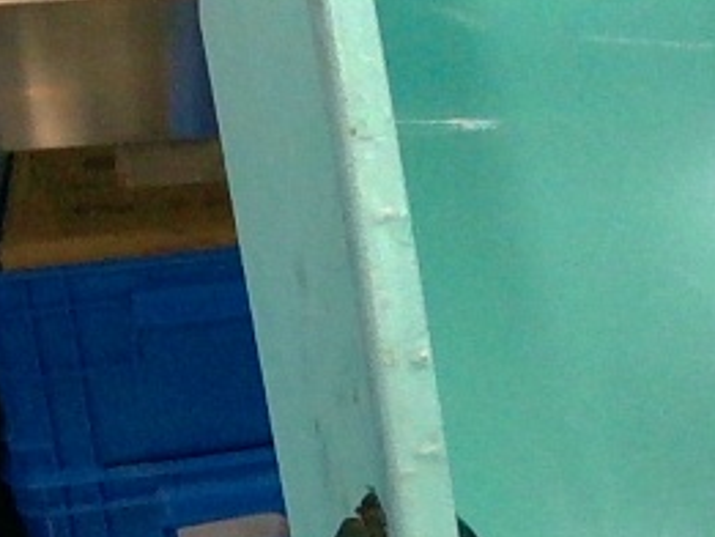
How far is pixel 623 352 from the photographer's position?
182mm

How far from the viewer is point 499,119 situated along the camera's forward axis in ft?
0.63

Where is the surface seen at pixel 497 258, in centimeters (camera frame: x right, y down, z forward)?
(2.3, -0.2, 18.7)

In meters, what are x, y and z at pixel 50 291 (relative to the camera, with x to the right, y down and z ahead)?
(-0.202, 0.015, 0.719)

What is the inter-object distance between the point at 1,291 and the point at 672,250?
0.60 metres

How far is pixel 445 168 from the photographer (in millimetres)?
192

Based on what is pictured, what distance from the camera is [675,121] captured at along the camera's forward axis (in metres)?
0.19

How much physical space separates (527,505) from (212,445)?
629 mm

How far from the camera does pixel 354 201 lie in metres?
0.07

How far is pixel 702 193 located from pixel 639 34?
30mm

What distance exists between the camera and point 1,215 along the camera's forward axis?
81.5 cm

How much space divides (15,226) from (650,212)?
65.3cm

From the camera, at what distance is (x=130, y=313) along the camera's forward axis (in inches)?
28.90

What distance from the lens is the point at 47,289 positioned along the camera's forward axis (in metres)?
0.72

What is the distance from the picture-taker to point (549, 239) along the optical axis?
187mm

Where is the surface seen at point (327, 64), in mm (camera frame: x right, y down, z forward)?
(-2, -14, 74)
